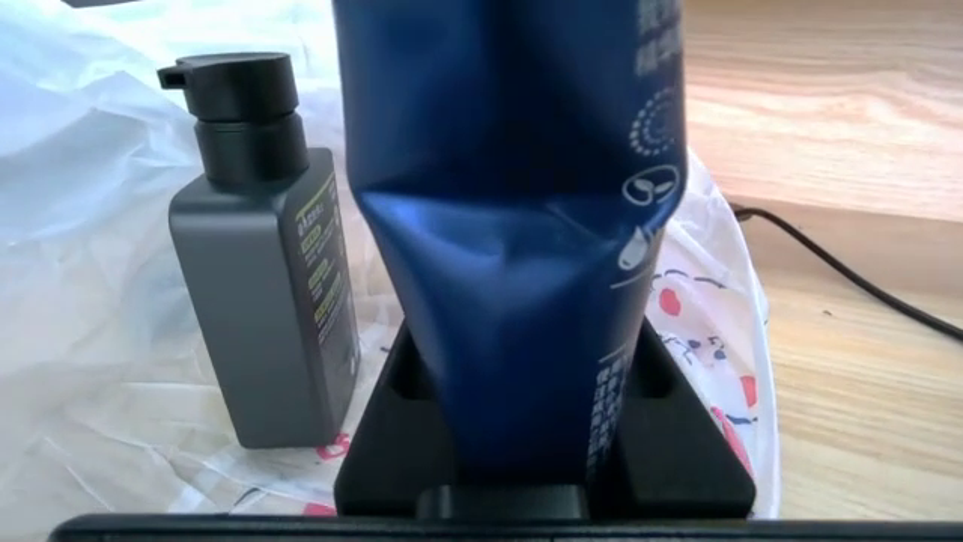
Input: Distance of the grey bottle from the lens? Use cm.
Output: 15 cm
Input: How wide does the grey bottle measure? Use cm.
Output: 5 cm
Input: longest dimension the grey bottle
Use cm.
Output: 13 cm
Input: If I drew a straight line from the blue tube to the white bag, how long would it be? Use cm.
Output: 21 cm
